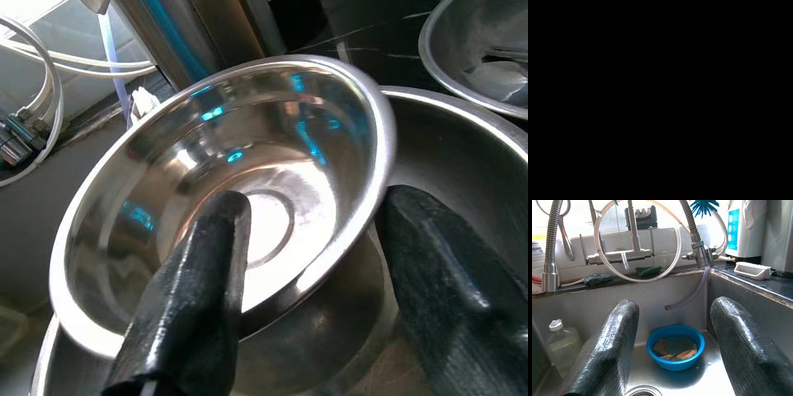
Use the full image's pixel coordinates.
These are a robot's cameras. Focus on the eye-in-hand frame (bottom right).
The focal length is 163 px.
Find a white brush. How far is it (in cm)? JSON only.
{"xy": [752, 270], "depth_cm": 36.1}
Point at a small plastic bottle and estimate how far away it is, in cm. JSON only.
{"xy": [562, 343], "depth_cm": 40.7}
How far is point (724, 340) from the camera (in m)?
0.084
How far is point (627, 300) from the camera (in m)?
0.096
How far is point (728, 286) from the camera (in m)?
0.392
